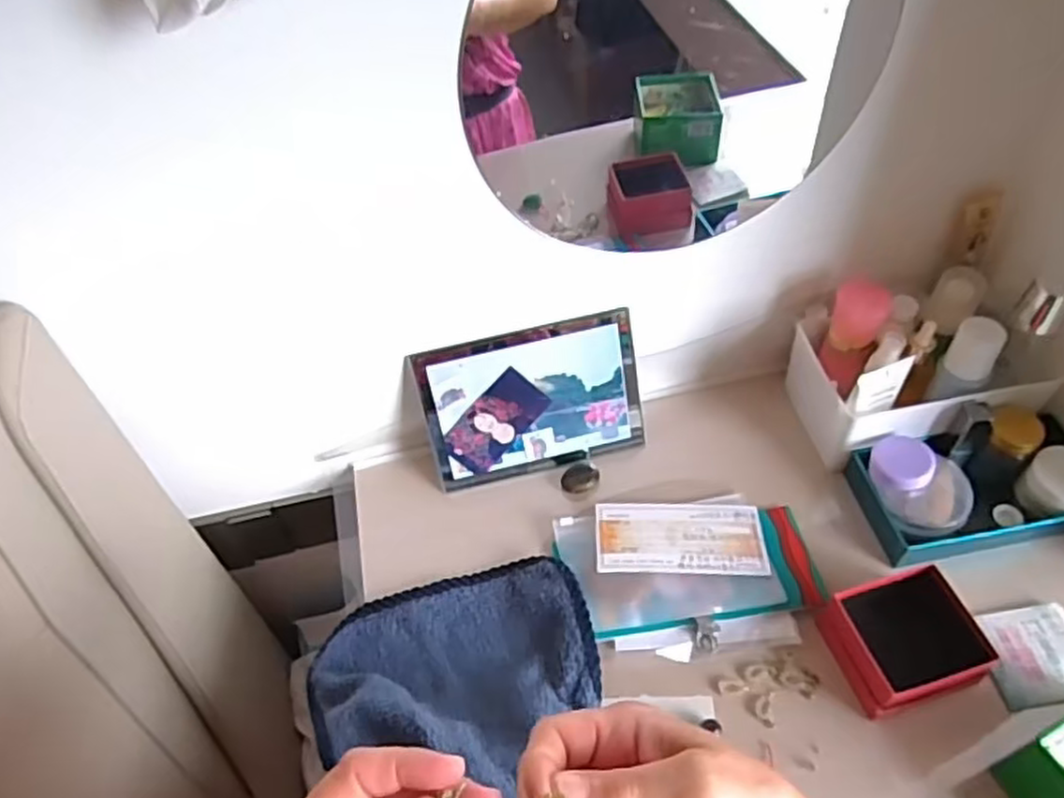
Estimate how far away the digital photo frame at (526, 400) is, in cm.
68.4
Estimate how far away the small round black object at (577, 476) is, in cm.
68.8
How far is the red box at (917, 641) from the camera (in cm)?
54.6
